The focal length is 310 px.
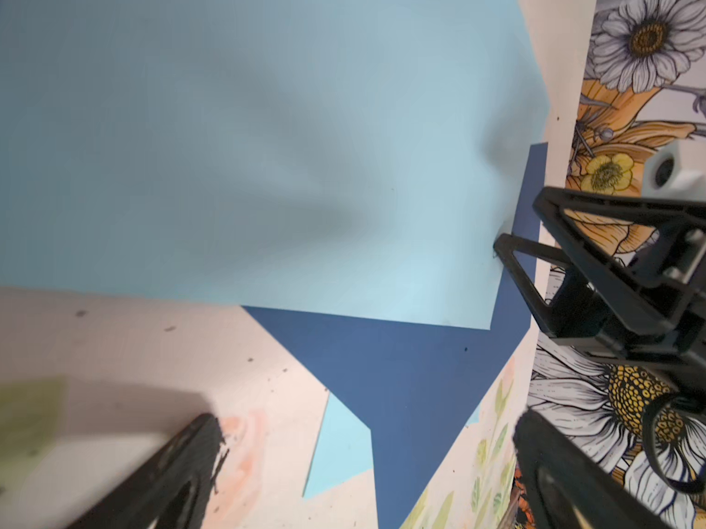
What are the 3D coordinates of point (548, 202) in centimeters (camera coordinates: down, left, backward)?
(-3.2, -10.7, -16.2)

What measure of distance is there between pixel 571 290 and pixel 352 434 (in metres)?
0.190

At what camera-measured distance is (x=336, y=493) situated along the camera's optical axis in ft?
0.495

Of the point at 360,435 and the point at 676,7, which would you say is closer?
the point at 360,435

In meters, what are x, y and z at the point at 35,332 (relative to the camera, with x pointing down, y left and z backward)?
(0.013, 0.066, -0.069)

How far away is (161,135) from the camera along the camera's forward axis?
78mm

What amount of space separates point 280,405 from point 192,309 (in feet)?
0.162

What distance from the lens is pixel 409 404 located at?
187 millimetres

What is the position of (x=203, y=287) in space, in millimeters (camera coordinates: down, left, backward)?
(6, 42, -92)

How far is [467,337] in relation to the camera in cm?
23.6

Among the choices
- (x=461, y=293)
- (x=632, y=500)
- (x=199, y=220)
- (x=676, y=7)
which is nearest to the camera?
(x=632, y=500)

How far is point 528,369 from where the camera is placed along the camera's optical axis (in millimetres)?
417

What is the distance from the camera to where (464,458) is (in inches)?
10.99

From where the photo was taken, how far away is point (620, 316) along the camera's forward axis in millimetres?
146

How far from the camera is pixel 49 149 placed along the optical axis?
0.066 metres

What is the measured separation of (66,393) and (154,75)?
0.071 meters

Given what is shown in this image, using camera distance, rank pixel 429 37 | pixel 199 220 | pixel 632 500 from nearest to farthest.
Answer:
pixel 632 500 → pixel 199 220 → pixel 429 37

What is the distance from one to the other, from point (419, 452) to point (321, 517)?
0.281 feet

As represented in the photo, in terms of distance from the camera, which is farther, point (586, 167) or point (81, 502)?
point (586, 167)

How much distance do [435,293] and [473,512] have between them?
0.283m

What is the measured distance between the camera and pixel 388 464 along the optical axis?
181 millimetres

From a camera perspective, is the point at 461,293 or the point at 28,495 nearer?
the point at 28,495

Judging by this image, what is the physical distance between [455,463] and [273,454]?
0.205 metres
